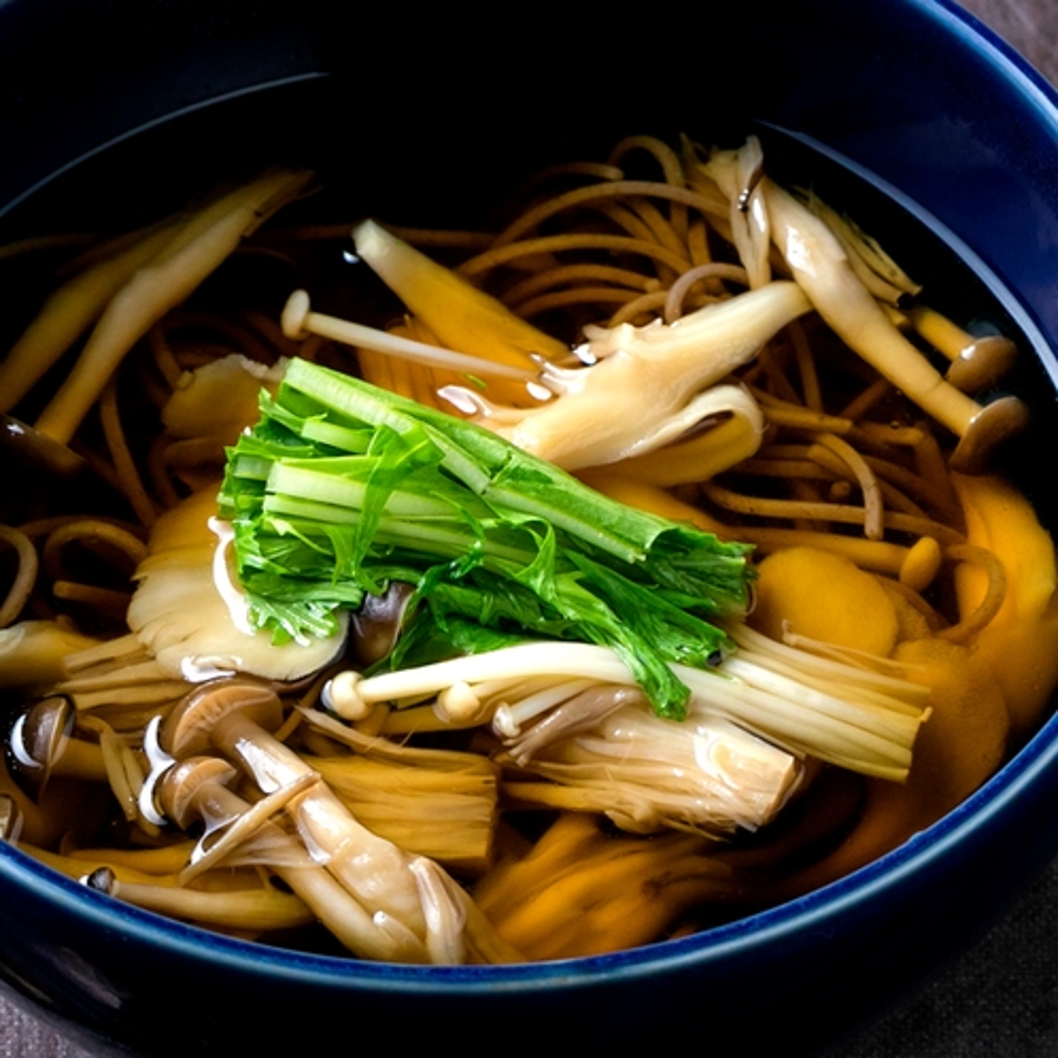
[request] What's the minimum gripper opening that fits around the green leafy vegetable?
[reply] My estimate is 25 millimeters.
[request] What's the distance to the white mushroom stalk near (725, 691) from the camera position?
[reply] It's roughly 229 millimeters from the lens.
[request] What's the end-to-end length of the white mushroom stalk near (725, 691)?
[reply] That's around 63 millimeters.
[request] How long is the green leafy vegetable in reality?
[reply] 56 millimeters.
